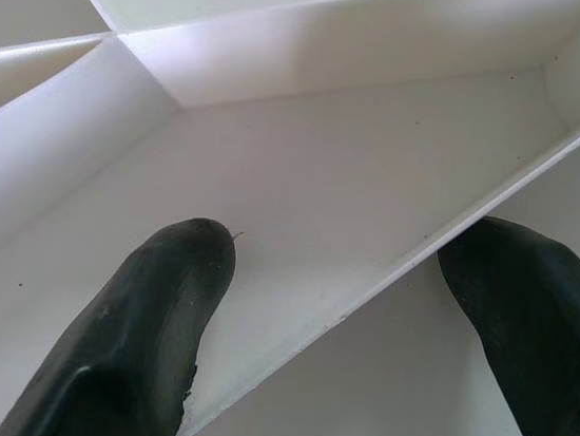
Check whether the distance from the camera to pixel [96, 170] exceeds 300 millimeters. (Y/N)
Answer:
N
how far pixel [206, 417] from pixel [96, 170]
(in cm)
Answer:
8.7 centimeters
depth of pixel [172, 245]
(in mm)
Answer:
81 millimeters
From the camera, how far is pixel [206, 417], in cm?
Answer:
7.9 centimeters
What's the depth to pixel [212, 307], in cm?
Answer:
8.9 centimeters
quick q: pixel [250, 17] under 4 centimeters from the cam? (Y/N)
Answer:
N
